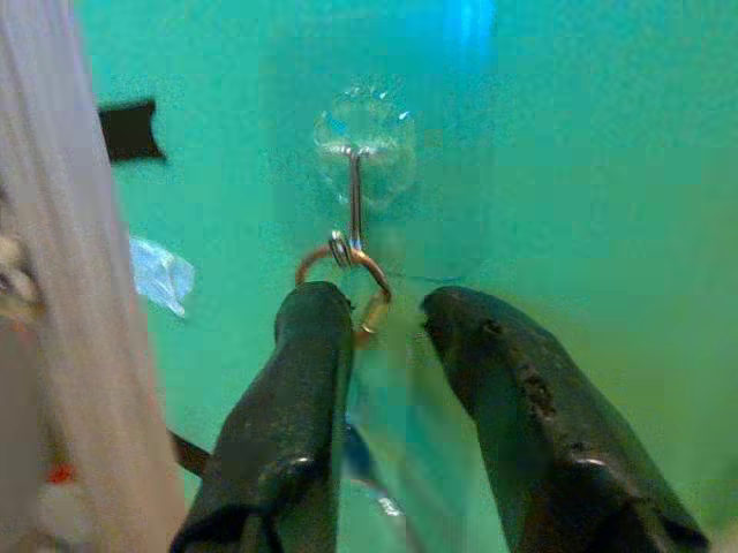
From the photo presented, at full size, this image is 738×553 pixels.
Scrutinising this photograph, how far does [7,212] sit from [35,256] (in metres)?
0.049

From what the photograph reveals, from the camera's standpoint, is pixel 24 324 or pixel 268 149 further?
pixel 24 324

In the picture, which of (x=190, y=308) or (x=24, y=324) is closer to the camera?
(x=190, y=308)

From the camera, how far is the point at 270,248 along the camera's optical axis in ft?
0.454

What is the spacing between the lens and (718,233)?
0.089 meters

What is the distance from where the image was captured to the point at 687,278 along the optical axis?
3.68 inches

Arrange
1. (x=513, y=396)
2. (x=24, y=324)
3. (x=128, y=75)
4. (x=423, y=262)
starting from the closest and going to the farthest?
(x=513, y=396)
(x=423, y=262)
(x=128, y=75)
(x=24, y=324)

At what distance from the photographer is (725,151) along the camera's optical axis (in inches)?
3.31

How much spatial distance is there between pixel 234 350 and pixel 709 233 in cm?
14.2

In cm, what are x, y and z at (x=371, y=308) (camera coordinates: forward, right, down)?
(12.5, 0.1, 1.0)

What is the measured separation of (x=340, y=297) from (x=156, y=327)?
11.0cm

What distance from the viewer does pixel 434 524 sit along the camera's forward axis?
0.468 feet

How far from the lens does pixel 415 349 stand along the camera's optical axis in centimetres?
12.3

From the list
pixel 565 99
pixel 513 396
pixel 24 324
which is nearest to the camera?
pixel 513 396

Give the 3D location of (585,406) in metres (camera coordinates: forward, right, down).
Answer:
(0.065, 0.030, 0.019)

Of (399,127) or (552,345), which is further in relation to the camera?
(399,127)

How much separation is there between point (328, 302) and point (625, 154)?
0.068 meters

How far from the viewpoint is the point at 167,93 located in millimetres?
140

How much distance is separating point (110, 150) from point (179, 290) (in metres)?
0.055

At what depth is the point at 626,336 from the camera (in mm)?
102

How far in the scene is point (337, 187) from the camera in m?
0.120

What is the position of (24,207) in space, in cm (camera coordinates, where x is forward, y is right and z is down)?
(42.1, -31.6, -6.0)

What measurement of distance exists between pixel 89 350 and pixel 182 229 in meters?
0.371
